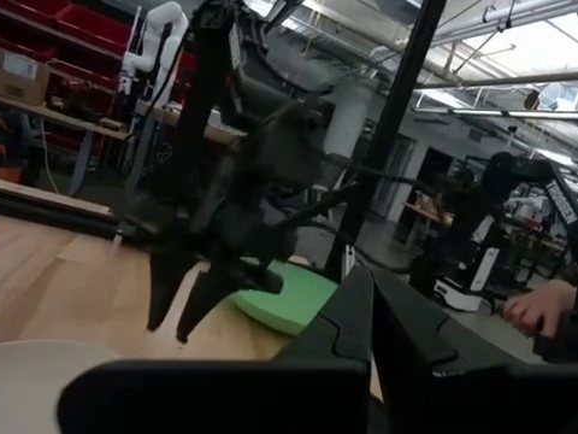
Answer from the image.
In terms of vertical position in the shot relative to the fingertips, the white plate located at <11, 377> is further down.
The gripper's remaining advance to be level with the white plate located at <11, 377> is 6in.
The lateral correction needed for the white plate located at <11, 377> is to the left.
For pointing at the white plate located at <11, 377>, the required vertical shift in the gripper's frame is down.
